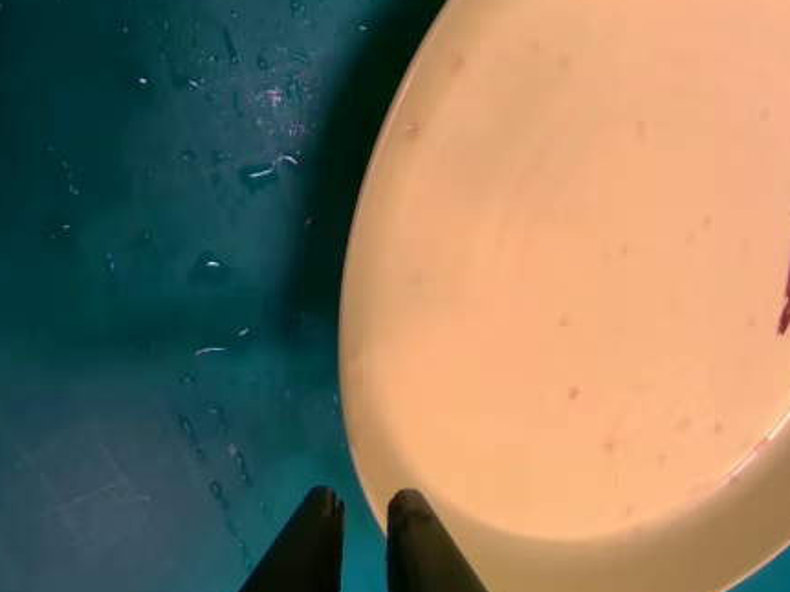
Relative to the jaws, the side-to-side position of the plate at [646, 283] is 2.7 inches right.
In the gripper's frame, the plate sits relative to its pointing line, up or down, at 0.5 inches up.
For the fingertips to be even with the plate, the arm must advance 2.5 inches.
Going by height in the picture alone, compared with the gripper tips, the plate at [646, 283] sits higher.
